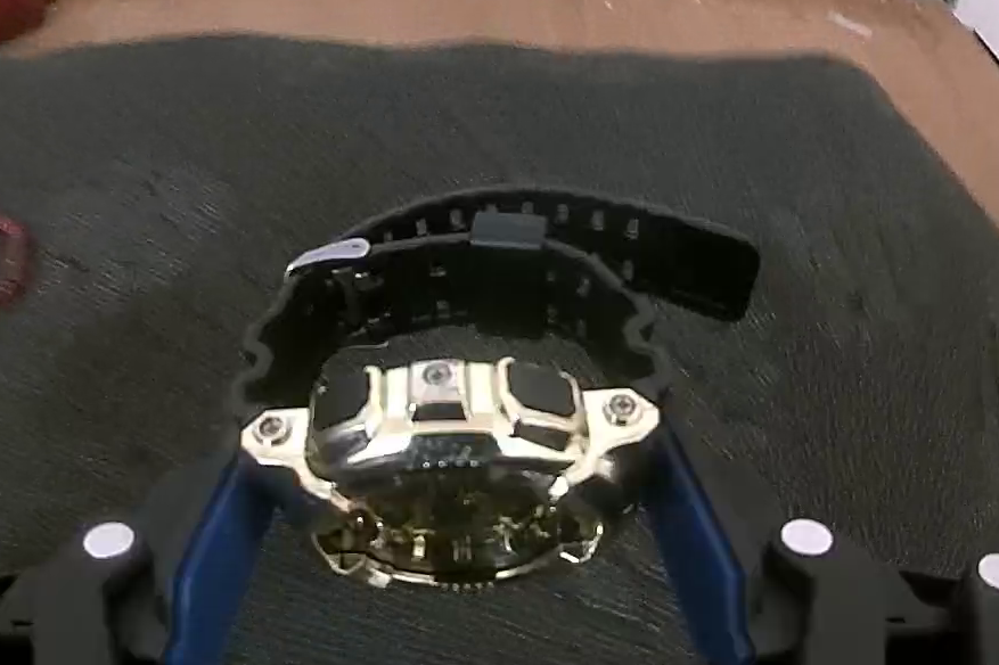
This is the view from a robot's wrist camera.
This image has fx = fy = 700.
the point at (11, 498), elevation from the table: 0mm.
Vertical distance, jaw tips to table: 89mm.
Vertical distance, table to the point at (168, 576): 130mm.
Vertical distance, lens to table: 209mm.
